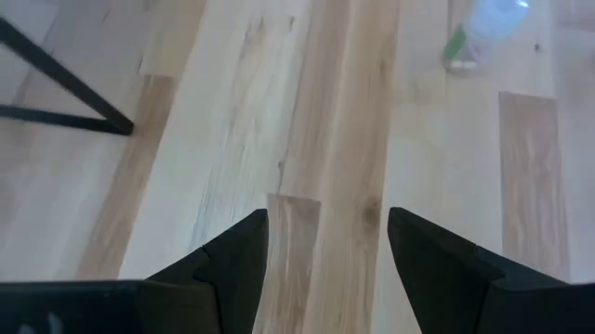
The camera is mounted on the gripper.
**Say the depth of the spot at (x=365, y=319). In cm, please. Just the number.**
20.1

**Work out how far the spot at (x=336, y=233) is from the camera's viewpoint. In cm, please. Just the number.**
21.7

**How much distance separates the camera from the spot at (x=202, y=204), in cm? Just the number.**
22.4

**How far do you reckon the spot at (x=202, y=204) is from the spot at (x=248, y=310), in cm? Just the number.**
15.5

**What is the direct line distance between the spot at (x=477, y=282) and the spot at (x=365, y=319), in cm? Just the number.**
16.0

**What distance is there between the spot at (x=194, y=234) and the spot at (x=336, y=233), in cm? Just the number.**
10.2

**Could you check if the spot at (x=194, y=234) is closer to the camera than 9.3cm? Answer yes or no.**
No

